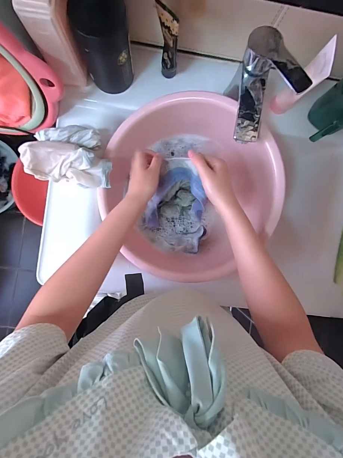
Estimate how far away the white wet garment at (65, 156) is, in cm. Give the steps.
Opposite edges: (18, 149), (112, 163)
Actual size ≈ 17.7 cm
Size in pixels = √((112 − 18)² + (163 − 149)²) = 95 px
Focal length ≈ 240 px
Depth = focal length × actual size ÷ size in pixels = 240 × 17.7 ÷ 95 = 44.7 cm
